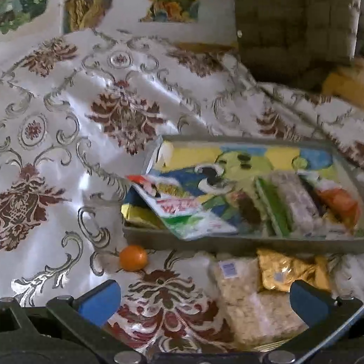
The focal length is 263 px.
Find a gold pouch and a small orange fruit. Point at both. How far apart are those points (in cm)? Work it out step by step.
Gold pouch: pixel (290, 270), depth: about 27.8 cm
Small orange fruit: pixel (133, 258), depth: about 29.1 cm
Gap in the image plane: about 17.8 cm
Depth gap = 29.1 - 27.8 = 1.3 cm
Straight-line distance = sqrt(gap in the image plane^2 + depth gap^2) = sqrt(17.8^2 + 1.3^2) = 17.8 cm
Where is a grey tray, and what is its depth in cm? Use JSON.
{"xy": [237, 245], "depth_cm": 30.3}
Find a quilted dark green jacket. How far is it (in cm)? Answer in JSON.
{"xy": [300, 26], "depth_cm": 56.9}
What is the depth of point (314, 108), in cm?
56.1
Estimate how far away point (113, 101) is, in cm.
47.8
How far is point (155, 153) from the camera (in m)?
0.461
